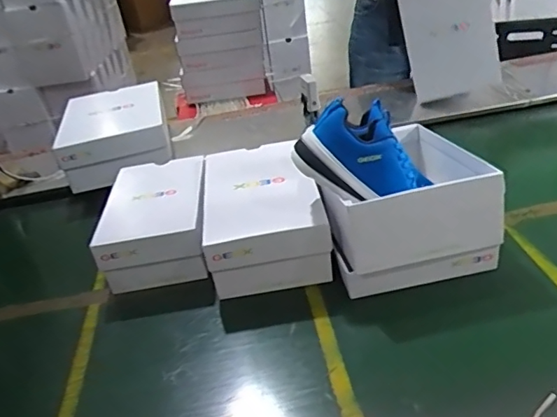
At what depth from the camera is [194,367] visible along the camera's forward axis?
0.69m

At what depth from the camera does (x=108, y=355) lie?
0.73 metres

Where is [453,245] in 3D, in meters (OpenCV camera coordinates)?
(0.249, 0.053, 0.726)

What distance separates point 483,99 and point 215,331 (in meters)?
0.91

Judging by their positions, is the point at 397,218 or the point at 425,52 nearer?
the point at 397,218

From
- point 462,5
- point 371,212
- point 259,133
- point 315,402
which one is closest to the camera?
point 315,402

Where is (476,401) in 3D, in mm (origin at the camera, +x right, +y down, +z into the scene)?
(235, 230, 607)

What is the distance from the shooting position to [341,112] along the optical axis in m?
0.72

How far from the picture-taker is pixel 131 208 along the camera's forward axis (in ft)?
2.83

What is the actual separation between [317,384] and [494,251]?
33.1 centimetres

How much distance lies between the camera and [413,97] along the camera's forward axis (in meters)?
1.29

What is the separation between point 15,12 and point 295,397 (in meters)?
1.50

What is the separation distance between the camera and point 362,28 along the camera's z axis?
4.707ft

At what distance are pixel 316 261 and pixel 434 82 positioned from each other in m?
0.68

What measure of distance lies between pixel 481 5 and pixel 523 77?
2.840 ft

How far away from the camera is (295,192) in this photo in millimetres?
840

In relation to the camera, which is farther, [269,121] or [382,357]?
[269,121]

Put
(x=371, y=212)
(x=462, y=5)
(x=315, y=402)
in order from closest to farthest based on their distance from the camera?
1. (x=315, y=402)
2. (x=371, y=212)
3. (x=462, y=5)

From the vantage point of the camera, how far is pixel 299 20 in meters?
2.24

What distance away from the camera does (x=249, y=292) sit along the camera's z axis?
2.594ft

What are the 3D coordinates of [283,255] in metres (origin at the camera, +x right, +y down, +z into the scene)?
(0.007, 0.069, 0.762)

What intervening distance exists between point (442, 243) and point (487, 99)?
27.57 inches

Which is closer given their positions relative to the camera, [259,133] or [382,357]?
[382,357]
